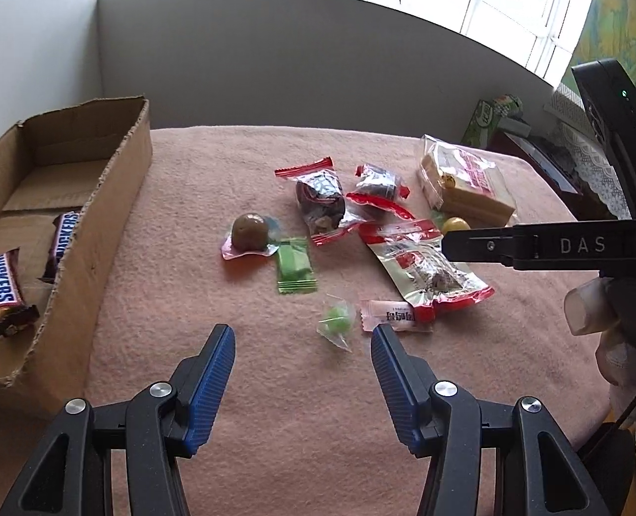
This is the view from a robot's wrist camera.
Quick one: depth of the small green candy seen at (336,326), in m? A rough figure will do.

0.16 metres.

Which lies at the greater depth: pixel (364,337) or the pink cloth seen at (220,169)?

The pink cloth seen at (220,169).

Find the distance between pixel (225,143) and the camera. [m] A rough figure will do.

0.29 metres.

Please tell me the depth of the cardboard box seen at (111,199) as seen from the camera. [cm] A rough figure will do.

15 centimetres.

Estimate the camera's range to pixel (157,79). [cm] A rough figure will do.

55 centimetres.

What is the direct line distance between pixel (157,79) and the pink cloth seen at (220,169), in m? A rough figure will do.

0.53 metres.

